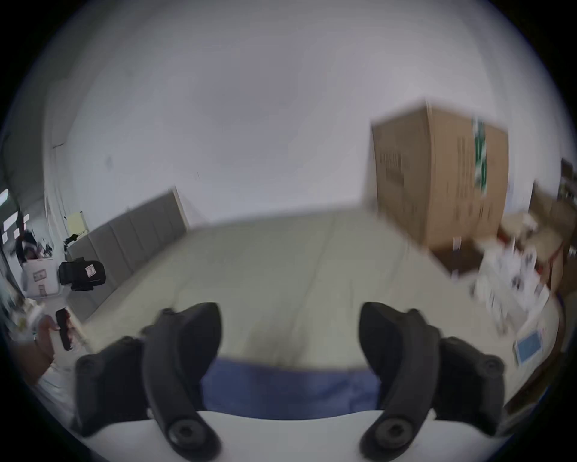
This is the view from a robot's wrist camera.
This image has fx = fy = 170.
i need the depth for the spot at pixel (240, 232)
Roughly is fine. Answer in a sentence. I'd say 41 inches.
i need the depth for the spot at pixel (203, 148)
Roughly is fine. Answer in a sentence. I'd say 41 inches.
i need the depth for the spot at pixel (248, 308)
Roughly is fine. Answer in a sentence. I'd say 18 inches.
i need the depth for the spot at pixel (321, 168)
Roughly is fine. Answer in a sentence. I'd say 40 inches.
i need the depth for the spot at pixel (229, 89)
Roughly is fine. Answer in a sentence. I'd say 33 inches.
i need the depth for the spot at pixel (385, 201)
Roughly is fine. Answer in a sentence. I'd say 35 inches.
